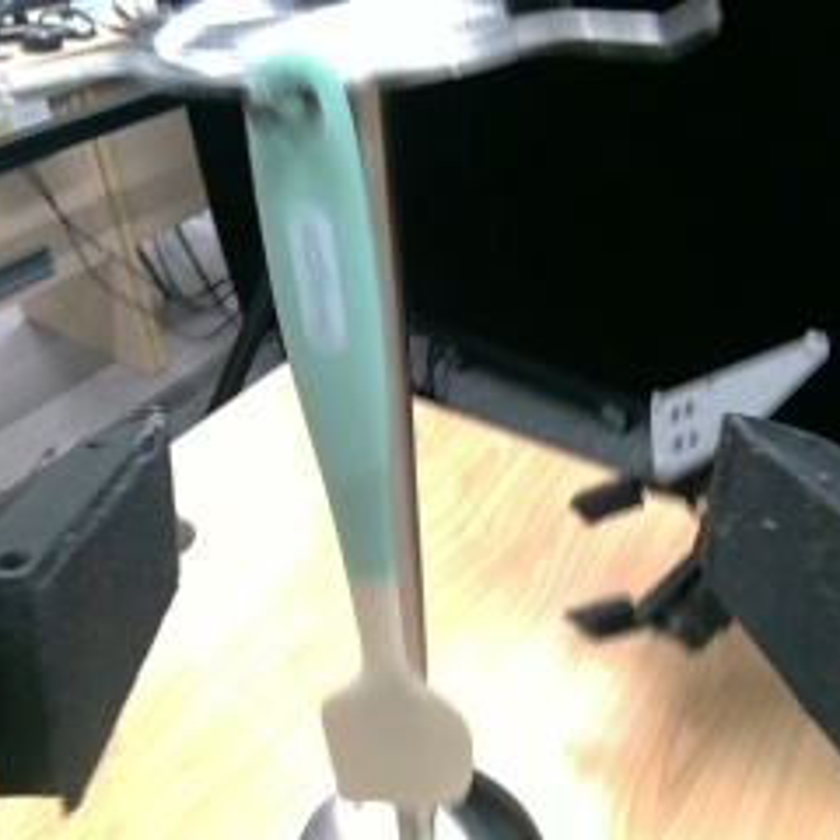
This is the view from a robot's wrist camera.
Question: Can you tell how far the spatula is from the camera? Roughly is fine.
Answer: 19 cm

